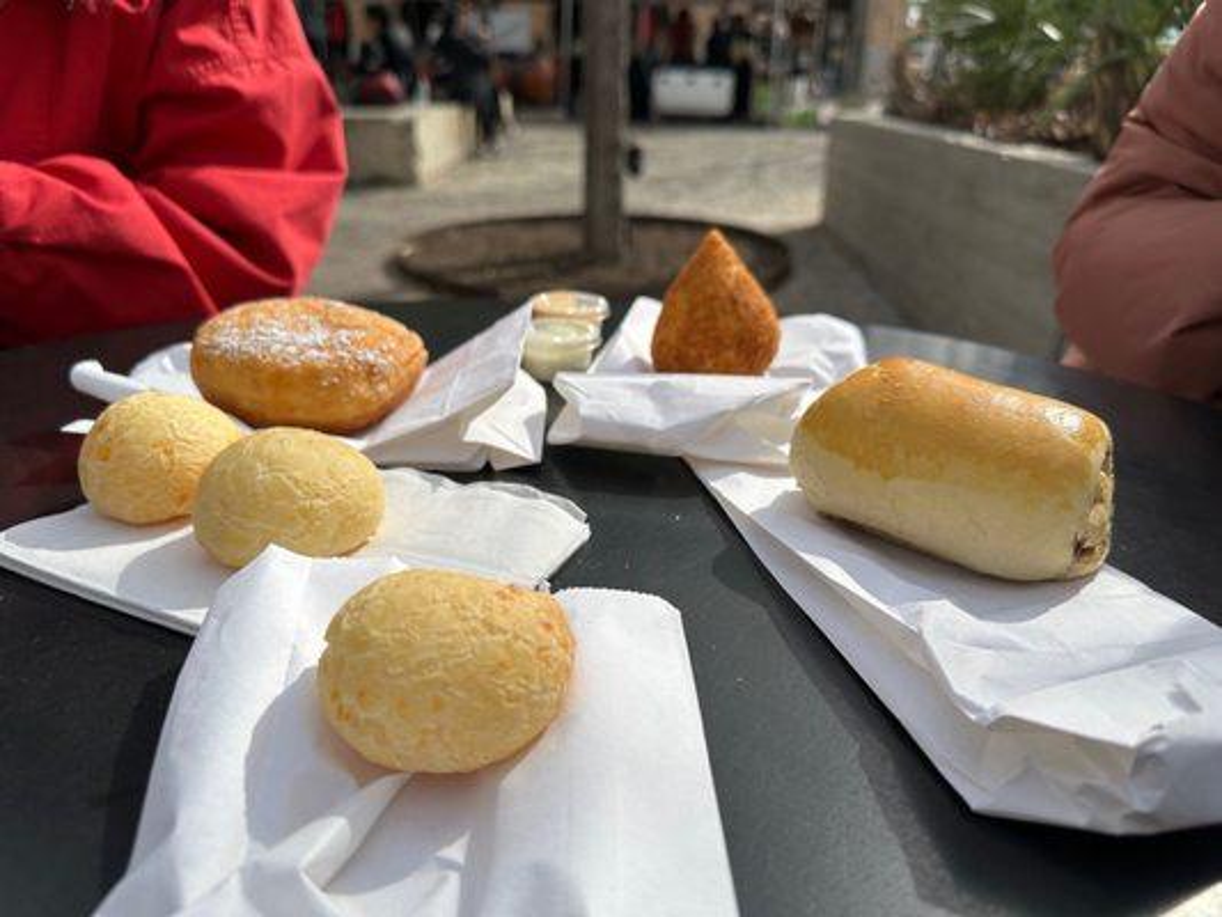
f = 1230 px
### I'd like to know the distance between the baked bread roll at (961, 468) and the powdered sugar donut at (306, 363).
approx 26.4cm

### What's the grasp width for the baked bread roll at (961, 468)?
6.2cm wide.

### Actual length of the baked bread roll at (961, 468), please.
I'd guess 11.1cm.

